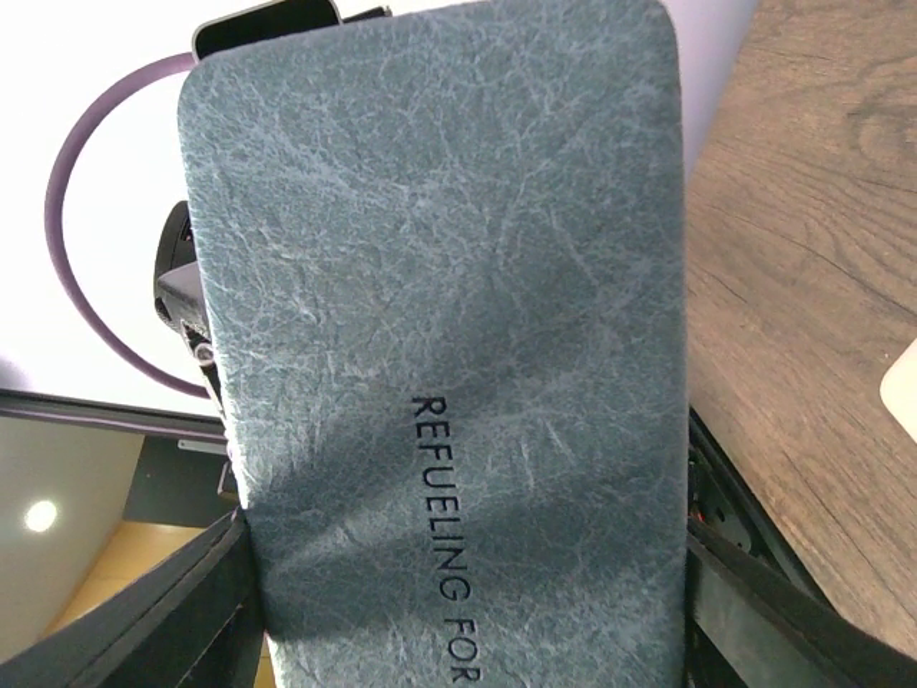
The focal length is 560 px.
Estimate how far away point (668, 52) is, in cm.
6.4
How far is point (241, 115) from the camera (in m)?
0.070
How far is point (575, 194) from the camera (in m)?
0.067
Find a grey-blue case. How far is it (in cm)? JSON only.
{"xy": [437, 194], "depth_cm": 6.9}
